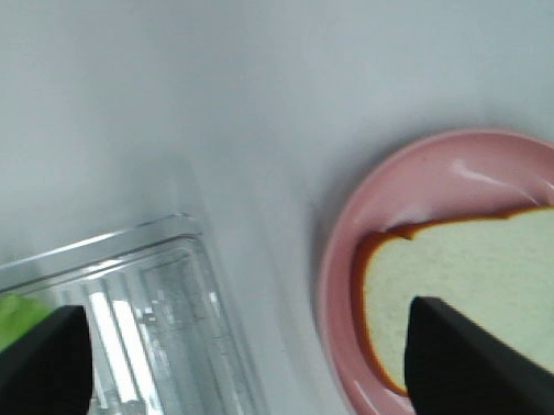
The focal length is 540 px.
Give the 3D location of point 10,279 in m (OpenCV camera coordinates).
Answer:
(-0.151, 0.041, 0.301)

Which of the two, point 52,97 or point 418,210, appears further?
point 418,210

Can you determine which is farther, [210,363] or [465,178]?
[465,178]

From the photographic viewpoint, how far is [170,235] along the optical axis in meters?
0.319

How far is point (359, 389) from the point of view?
1.064ft

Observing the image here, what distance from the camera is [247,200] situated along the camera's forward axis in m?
0.328

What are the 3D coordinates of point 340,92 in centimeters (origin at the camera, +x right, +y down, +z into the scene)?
(3.9, -7.2, 34.1)

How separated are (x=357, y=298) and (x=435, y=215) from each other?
73mm

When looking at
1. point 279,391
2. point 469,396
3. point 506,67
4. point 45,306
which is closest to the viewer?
point 469,396

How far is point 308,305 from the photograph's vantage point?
0.333m

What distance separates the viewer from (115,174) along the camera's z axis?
31.4 cm

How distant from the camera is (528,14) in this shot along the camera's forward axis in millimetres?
367

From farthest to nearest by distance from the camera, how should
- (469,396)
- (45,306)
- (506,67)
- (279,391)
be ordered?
1. (506,67)
2. (279,391)
3. (45,306)
4. (469,396)

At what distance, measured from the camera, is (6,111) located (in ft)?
0.996

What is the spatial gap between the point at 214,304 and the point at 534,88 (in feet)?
0.820

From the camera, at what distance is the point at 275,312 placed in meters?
0.329

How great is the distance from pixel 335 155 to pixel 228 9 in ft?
0.366

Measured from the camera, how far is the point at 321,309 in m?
0.309

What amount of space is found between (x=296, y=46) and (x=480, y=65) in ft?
0.400

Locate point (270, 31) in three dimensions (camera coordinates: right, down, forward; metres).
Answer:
(-0.004, -0.109, 0.334)

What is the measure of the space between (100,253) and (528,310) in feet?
0.824

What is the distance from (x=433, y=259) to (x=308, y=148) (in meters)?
0.098

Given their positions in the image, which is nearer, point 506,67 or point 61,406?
point 61,406
